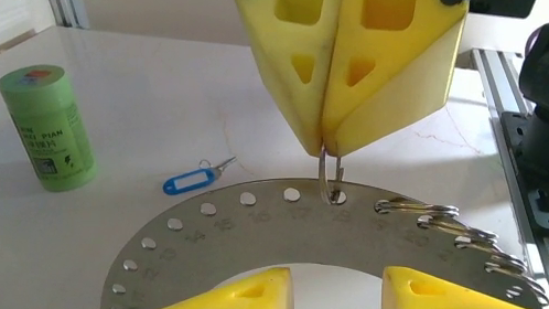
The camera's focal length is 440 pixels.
Q1. Moving the center of a region of interest from the upright green cylinder at (46, 128) over to the blue-headed key at (198, 180), is the horizontal move to the left or right?
A1. right

Q2. If this photo were mirrored left-to-right, would the upright green cylinder at (46, 128) appear on the right or left of the blue-headed key at (198, 180)?
A2. right

